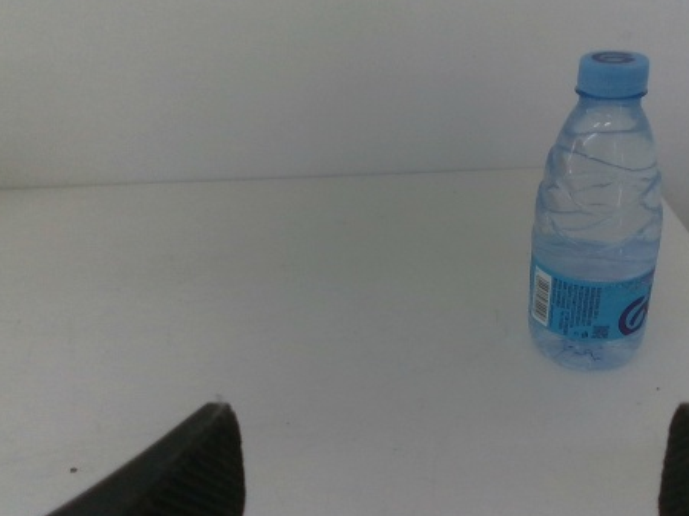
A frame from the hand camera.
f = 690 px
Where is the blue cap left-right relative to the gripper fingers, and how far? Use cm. right 8.0
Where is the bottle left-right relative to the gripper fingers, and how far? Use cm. right 8.2
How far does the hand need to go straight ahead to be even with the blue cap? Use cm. 22.1
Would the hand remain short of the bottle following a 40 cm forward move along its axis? Nope
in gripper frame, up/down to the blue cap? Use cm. up 4.7
